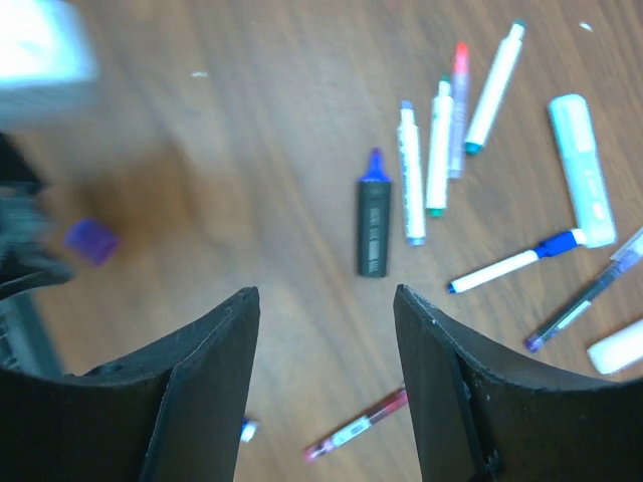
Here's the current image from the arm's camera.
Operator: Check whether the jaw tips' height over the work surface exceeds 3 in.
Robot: Yes.
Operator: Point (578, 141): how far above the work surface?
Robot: 0.6 in.
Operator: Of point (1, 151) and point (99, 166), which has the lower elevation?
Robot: Point (99, 166).
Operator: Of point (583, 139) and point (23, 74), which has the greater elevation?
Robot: Point (23, 74).
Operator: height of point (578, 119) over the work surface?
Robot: 0.7 in.
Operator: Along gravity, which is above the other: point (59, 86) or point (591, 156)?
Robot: Point (59, 86).
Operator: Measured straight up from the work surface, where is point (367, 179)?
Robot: 0.6 in.
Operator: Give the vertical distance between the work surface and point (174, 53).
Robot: 0.0 in.
